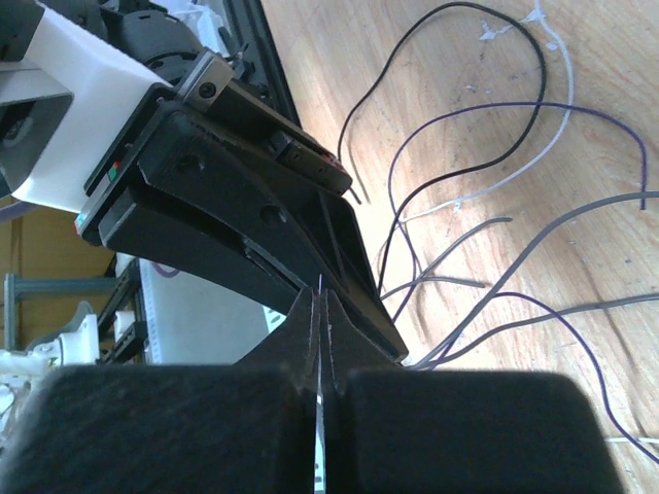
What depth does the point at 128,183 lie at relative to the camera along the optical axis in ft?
0.43

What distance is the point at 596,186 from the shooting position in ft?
0.69

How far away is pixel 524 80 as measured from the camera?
0.787 ft

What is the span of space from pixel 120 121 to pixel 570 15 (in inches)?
9.37

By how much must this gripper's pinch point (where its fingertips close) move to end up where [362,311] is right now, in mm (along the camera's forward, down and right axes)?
(12, 7, 18)

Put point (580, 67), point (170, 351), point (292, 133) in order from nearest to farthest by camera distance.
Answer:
point (292, 133) → point (580, 67) → point (170, 351)

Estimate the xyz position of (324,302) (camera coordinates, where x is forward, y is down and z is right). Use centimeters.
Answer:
(12.7, 1.7, -0.2)

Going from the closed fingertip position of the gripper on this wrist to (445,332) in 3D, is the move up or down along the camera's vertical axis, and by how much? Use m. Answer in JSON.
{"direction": "down", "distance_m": 0.039}

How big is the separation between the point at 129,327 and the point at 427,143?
0.68m

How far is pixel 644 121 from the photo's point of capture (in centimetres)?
19.6

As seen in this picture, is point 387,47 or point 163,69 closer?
point 163,69

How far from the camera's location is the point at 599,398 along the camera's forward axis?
0.678 ft

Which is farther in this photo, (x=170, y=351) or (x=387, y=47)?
(x=170, y=351)

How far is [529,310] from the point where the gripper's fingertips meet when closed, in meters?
0.15

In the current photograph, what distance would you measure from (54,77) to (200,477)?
0.13m

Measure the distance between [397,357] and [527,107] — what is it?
0.17 m

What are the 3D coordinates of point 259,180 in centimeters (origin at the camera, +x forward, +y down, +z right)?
(14.2, -2.4, -2.5)

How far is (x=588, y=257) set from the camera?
21.2 cm

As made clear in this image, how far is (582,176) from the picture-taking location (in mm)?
215

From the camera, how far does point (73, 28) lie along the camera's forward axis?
11.8 centimetres

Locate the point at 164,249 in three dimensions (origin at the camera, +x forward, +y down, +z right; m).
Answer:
(0.142, 0.000, -0.059)

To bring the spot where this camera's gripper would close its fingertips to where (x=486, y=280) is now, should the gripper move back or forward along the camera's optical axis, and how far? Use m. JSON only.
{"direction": "forward", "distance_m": 0.106}

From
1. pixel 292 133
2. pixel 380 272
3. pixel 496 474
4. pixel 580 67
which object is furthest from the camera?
pixel 380 272

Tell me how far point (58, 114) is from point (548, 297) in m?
0.24

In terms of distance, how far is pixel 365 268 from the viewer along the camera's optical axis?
0.610ft

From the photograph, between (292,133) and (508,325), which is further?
(508,325)

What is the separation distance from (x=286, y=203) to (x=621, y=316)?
0.17 metres
